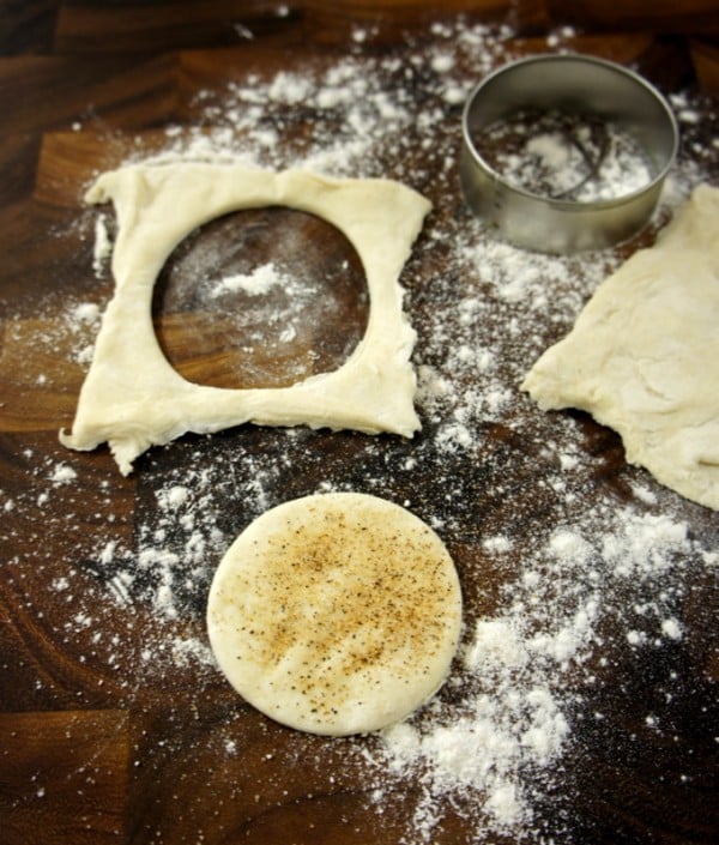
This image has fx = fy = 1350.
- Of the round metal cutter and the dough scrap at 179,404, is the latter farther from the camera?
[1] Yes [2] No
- [2] No
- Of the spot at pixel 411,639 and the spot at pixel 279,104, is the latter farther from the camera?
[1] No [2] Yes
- [2] Yes
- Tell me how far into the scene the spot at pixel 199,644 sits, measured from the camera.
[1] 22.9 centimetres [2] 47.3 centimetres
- [2] 47.3 centimetres
